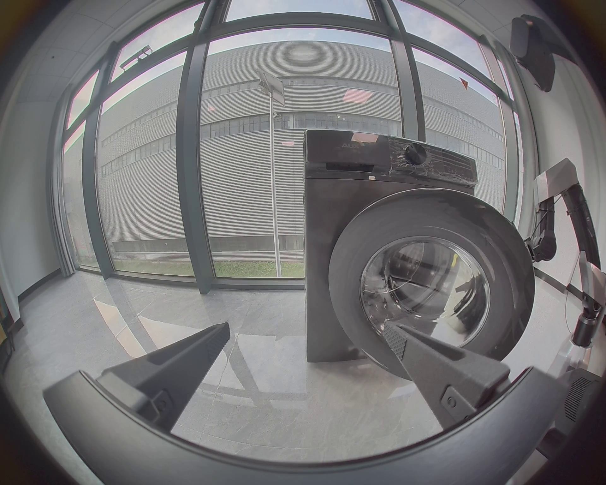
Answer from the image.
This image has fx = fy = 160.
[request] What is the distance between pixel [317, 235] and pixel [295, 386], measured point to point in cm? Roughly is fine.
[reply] 58 cm.
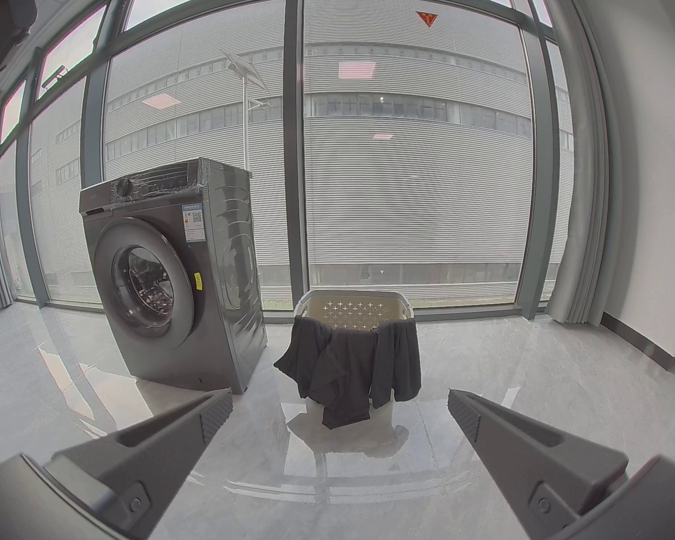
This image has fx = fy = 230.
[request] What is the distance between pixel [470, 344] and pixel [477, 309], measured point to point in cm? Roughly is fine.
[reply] 37 cm.
